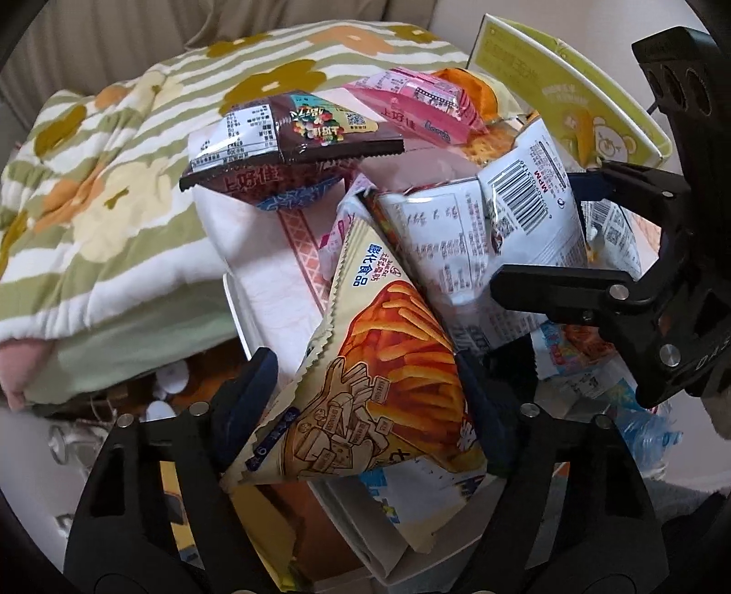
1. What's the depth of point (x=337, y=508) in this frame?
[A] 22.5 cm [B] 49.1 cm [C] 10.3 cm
C
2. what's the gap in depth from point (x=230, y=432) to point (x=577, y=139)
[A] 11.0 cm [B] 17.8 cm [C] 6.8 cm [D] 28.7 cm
B
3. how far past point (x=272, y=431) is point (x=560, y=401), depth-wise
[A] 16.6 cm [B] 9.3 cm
B
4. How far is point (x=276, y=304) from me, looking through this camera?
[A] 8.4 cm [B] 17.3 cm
B
